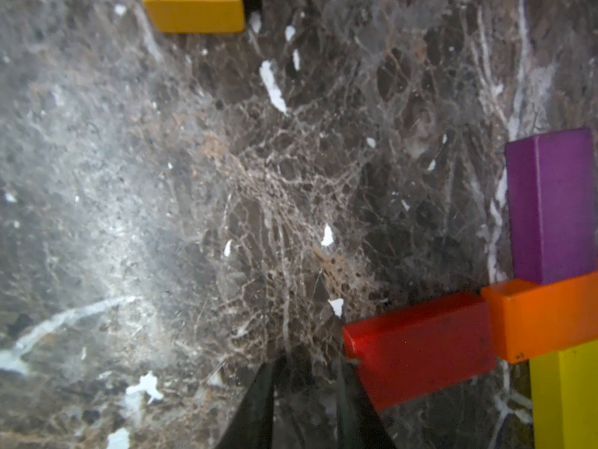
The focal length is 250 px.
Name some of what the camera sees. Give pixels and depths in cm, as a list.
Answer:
- long orange bar (574, 307): 10.9 cm
- yellow block (570, 391): 11.2 cm
- short red block (417, 350): 9.7 cm
- marble table (141, 195): 9.3 cm
- purple block (552, 206): 10.5 cm

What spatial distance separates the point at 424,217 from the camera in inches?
4.38

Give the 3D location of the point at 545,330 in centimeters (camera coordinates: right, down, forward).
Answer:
(10.7, 4.3, 10.7)

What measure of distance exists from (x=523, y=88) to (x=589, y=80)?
0.124 feet

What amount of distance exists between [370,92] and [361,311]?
0.281 feet

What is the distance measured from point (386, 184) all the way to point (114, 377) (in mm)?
128

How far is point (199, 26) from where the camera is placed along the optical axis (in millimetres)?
89

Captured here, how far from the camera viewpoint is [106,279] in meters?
0.092

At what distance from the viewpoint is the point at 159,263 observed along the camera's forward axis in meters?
0.095

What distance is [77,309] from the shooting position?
0.091 metres

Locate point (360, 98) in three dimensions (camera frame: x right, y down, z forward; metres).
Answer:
(0.025, -0.048, 0.104)

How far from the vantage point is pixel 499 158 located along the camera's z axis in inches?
4.55

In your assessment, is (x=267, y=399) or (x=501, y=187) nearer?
(x=267, y=399)

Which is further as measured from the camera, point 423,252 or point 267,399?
point 423,252

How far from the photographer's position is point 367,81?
10.4cm

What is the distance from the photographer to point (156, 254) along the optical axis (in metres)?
0.095

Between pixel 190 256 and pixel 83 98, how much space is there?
62mm

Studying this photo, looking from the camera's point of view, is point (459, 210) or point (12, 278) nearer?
point (12, 278)
